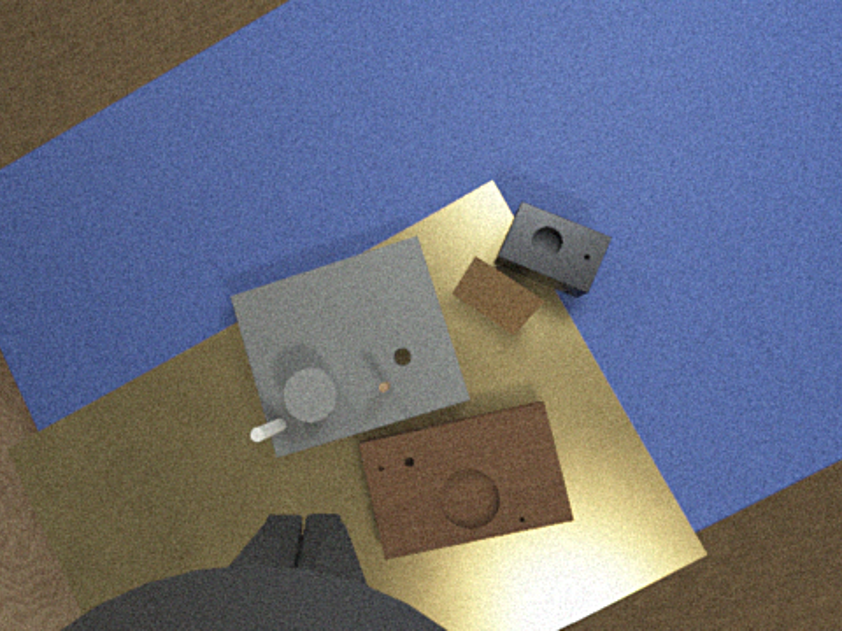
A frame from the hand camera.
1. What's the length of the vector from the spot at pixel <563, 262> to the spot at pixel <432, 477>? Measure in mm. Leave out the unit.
192
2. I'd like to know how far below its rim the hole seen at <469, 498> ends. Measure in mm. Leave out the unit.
8
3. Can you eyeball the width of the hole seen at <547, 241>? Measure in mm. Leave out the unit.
23
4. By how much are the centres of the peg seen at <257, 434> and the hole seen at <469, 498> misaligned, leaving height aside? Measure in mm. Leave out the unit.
158
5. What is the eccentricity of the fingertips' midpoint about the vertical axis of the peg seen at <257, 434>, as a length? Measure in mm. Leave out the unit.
94
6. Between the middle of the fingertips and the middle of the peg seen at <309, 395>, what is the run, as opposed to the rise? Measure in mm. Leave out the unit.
66
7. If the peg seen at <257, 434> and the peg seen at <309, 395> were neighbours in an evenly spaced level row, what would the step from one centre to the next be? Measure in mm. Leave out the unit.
38
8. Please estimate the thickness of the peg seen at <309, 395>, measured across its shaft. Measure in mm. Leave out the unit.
41
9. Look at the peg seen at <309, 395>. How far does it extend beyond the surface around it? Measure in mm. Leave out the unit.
25
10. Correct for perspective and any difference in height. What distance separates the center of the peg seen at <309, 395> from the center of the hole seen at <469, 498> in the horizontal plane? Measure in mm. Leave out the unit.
144
